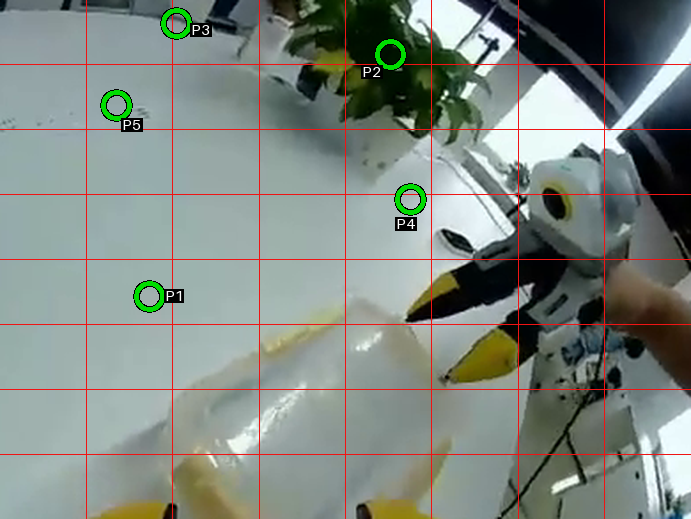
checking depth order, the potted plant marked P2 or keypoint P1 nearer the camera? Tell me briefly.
Keypoint P1, it seems.
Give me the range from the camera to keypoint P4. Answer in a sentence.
Its depth is about 74.8 centimetres.
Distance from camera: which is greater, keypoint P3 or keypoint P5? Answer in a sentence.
Keypoint P3 is further.
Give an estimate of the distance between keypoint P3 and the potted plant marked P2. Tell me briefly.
65.8 centimetres
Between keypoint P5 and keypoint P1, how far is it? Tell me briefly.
roughly 29.1 centimetres
